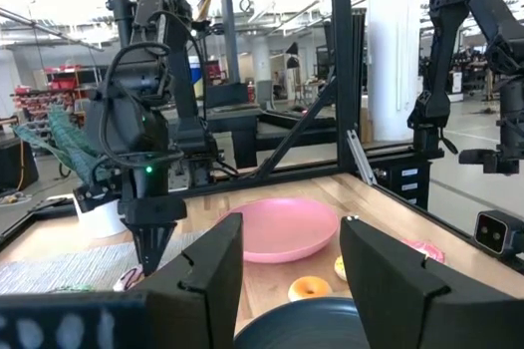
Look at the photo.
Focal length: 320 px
Q: Using the camera's axis convention (x forward, y right, z up), give the vector in inches that goes from the gripper's fingertips to the paler small donut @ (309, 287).
A: (10.1, 1.5, -4.4)
